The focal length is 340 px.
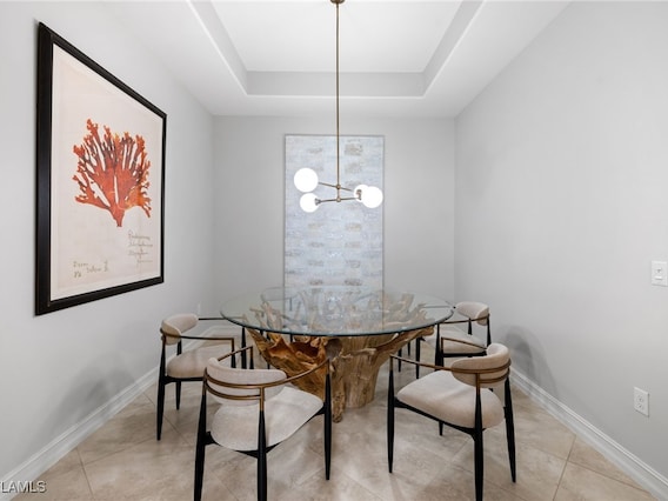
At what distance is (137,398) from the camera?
8.40ft

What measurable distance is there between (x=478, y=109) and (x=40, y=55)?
3.44 m

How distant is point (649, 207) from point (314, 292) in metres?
2.24

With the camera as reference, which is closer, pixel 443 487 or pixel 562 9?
pixel 443 487

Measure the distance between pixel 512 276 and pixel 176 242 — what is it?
3024 mm

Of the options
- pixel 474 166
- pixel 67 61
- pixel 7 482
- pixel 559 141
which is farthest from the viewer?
pixel 474 166

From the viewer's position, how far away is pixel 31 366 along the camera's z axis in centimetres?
172

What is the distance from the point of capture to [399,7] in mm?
2553

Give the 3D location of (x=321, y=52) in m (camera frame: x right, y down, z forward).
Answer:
(-0.11, -1.84, 3.19)

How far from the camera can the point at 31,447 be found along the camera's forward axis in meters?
1.73

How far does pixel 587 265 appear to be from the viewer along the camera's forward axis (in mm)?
2016

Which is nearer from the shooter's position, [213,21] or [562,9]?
[562,9]

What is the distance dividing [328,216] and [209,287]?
1644 mm

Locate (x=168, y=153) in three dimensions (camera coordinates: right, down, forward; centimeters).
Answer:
(-146, -86, 307)

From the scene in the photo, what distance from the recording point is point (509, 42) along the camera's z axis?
8.29 ft

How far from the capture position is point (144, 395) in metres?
2.60

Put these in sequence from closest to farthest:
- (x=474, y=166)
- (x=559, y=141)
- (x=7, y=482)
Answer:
(x=7, y=482) < (x=559, y=141) < (x=474, y=166)

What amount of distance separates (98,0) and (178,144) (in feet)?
4.11

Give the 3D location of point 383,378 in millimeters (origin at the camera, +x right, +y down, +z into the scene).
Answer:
(429, 1086, 2909)

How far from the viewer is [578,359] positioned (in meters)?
2.09

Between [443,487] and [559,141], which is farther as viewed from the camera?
[559,141]

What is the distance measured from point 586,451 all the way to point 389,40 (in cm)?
330

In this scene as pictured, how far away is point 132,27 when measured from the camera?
2396 millimetres
